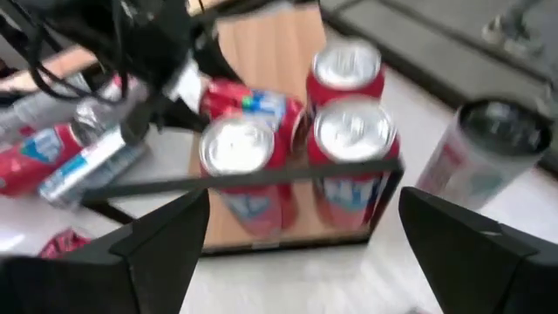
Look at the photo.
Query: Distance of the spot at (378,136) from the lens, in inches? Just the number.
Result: 7.4
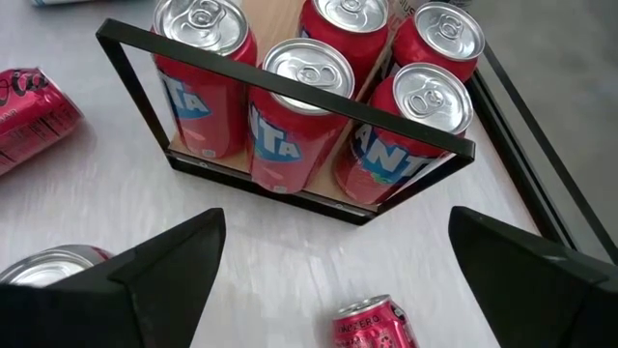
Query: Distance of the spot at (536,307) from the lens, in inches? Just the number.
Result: 2.9
